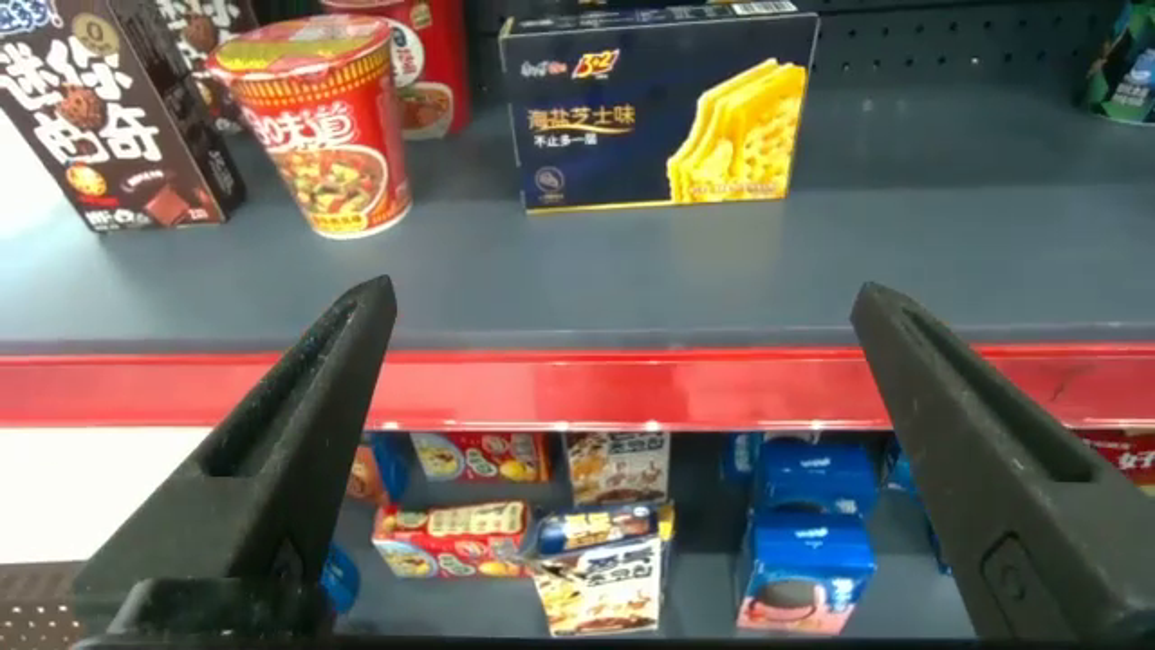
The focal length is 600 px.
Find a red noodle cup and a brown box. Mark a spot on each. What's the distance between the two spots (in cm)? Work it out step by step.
Red noodle cup: pixel (318, 118), depth ~ 27.8 cm
Brown box: pixel (118, 118), depth ~ 30.3 cm
Offset across the image ~ 11.6 cm
Depth offset = 30.3 - 27.8 = 2.5 cm
Straight-line distance = sqrt(offset across the image**2 + depth offset**2) = sqrt(11.6**2 + 2.5**2) = 11.9 cm
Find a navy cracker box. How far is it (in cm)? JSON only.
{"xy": [659, 109], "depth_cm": 30.2}
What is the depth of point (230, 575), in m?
0.065
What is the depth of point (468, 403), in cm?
27.1
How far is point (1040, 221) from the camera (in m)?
0.319
